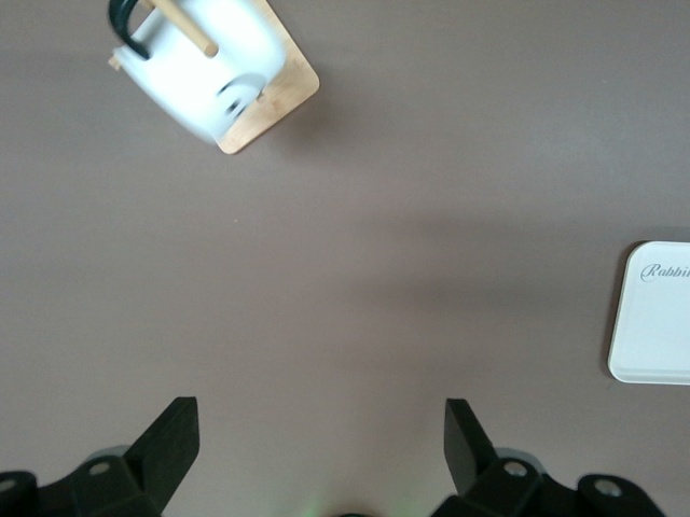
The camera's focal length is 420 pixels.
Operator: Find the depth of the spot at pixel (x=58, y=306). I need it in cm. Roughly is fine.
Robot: 62
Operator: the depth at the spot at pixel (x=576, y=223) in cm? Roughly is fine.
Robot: 59
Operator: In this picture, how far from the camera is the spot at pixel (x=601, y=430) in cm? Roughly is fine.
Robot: 67
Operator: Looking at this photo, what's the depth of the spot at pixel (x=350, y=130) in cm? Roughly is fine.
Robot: 57
